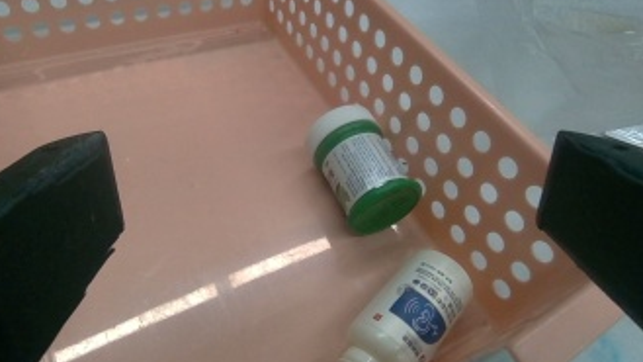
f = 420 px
<question>I'm curious how long the green-capped jar at x=362, y=173 is.
(A) 0.13 meters (B) 0.52 meters (C) 0.26 meters (D) 0.06 meters</question>
<answer>(D) 0.06 meters</answer>
<question>For my lab report, what is the width of the green-capped jar at x=362, y=173?
(A) 0.04 meters (B) 0.25 meters (C) 0.13 meters (D) 0.07 meters</question>
<answer>(A) 0.04 meters</answer>
<question>What is the Euclidean distance between the green-capped jar at x=362, y=173 and the white dropper bottle at x=401, y=324?
(A) 0.07 meters (B) 0.11 meters</question>
<answer>(A) 0.07 meters</answer>
